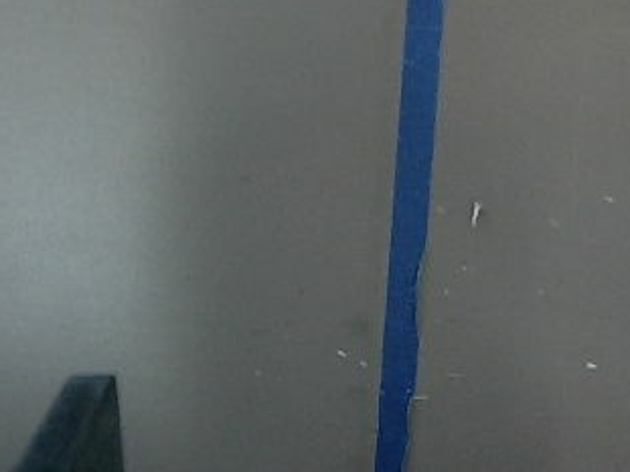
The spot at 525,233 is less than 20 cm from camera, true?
No.
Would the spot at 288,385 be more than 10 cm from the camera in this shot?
Yes.
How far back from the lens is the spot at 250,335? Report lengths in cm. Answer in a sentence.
The camera sees the spot at 250,335 at a depth of 26.8 cm.
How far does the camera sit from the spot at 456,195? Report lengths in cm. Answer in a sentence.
By my estimate, the spot at 456,195 is 25.5 cm from the camera.
